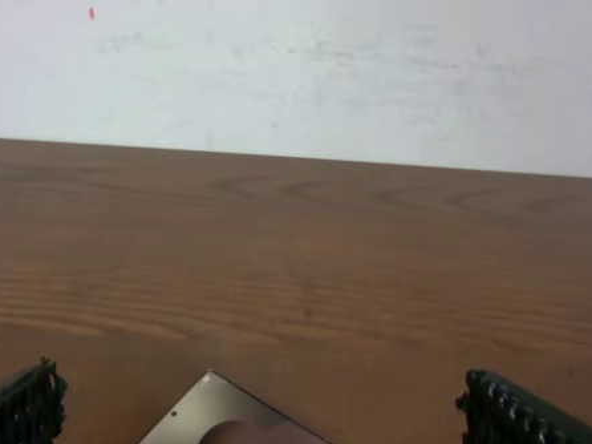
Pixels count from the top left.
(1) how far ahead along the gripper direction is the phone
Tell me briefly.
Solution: Something like 0.102 metres.
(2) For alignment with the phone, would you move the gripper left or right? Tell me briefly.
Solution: The answer is left.
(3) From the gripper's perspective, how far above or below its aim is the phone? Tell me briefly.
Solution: 0.140 metres down in the tool frame.
